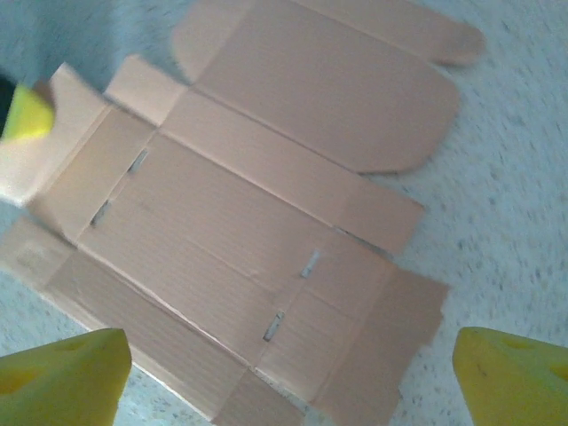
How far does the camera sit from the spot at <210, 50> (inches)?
Roughly 10.6 inches from the viewpoint.
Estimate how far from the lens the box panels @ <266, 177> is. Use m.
The camera is 0.242 metres from the box panels @ <266, 177>.
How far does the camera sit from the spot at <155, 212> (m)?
Somewhere near 0.243 metres.
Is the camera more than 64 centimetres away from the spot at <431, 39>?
No
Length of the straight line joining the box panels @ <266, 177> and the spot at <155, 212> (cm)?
Best guess: 8.1 centimetres.
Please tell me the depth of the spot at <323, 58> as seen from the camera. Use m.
0.259 metres.
